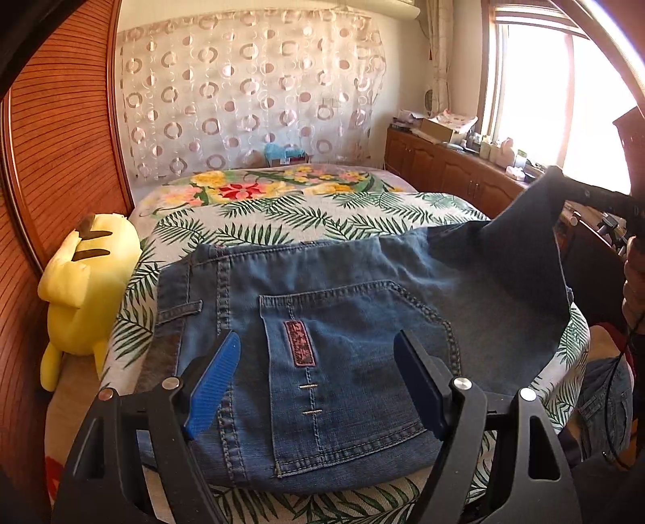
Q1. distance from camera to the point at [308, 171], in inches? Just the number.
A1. 52.2

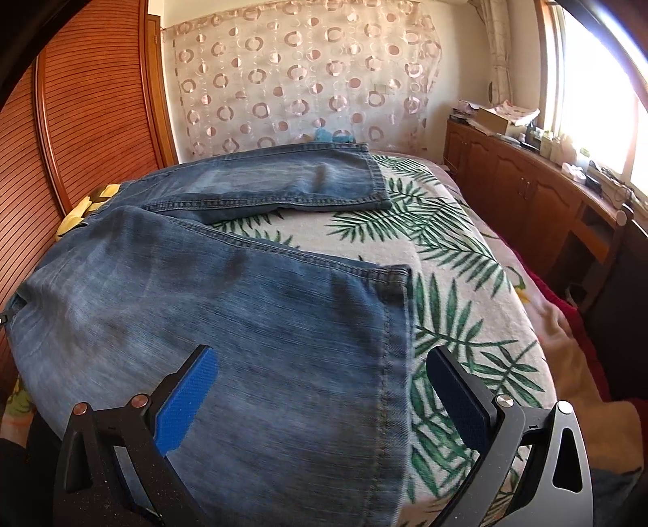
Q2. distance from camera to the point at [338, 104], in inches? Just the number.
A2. 65.8

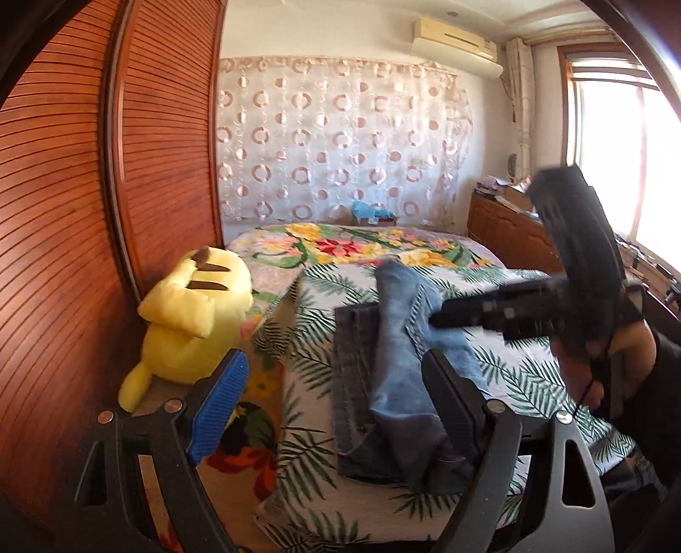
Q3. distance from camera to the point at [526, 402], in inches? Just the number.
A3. 9.1

